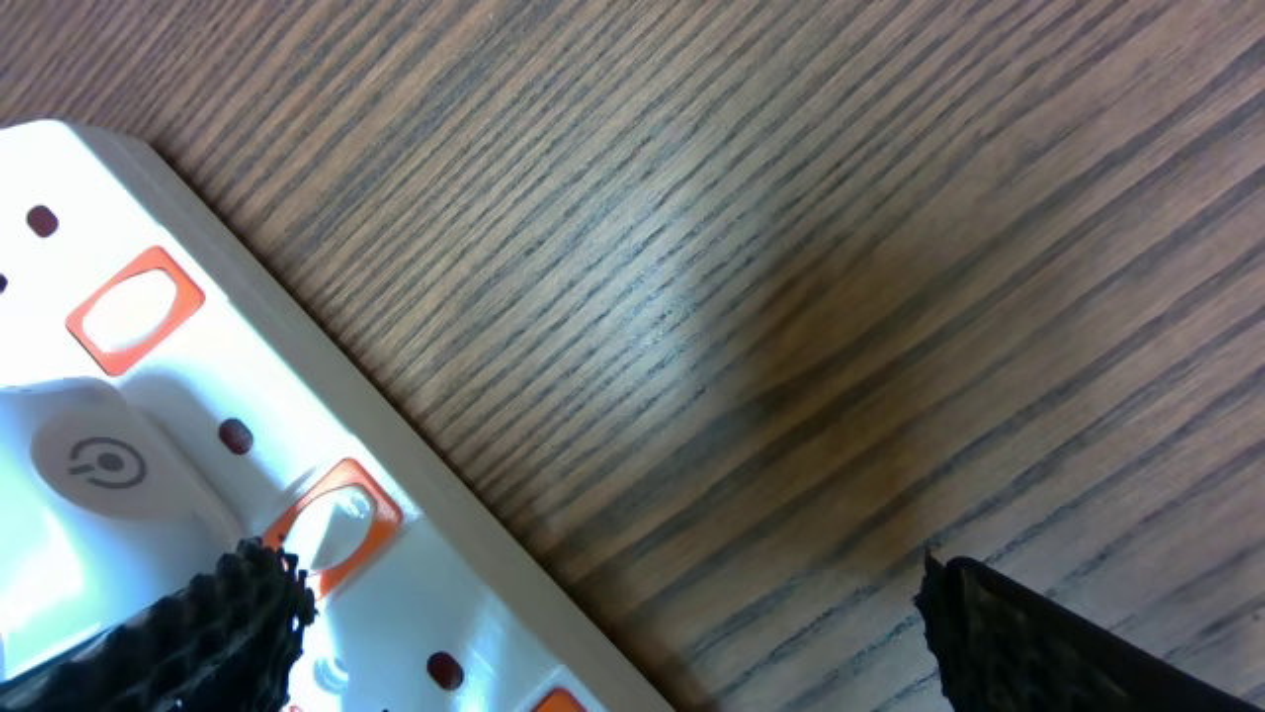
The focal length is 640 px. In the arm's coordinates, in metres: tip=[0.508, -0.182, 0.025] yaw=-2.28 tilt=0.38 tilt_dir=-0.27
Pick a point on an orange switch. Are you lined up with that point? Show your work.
Orange switch: pixel (327, 527)
Going straight down, the gripper lands at: (652, 521)
Offset right in the image ≈ -0.054 m
Offset up in the image ≈ 0.003 m
Image right, in the arm's axes = (cos(yaw), sin(yaw)) = (cos(-2.28), sin(-2.28)) = (-0.651, -0.759)
Image up, in the arm's axes = (-sin(yaw), cos(yaw)) = (0.759, -0.651)
Move = offset right × image right + offset up × image up = -0.054 × (-0.651, -0.759) + 0.003 × (0.759, -0.651) = (0.037, 0.039) m
New position = tip + move = (0.508, -0.182) + (0.037, 0.039) = (0.545, -0.143) m
Length of the move = √(0.037² + 0.039²) = 0.054 m
Lined up (within 0.02 m)? 0.054 ≥ 0.02, so no
